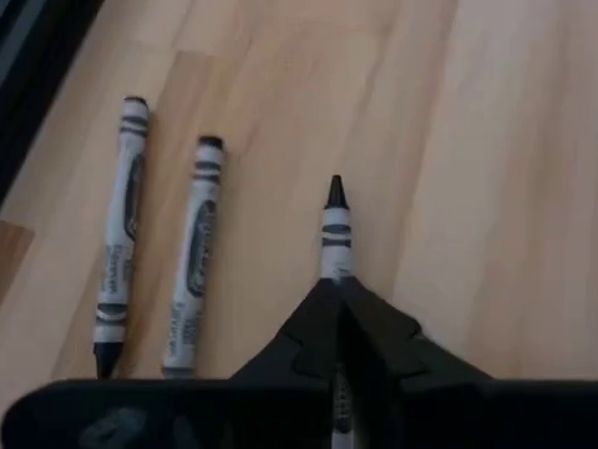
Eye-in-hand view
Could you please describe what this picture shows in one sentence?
Three crayons with pale wrappers and dark bands lie on a light wooden surface, with a black gripper in the foreground over one of them.
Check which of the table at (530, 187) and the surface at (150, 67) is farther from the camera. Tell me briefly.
Farther: the surface at (150, 67)
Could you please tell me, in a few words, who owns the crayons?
Sorry, the photo can't show that.
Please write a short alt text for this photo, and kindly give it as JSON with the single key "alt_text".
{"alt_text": "A black gripper above crayons with pale wrappers on a light wooden surface"}
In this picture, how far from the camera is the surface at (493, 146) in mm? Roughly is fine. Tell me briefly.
It's about 110 millimeters away.
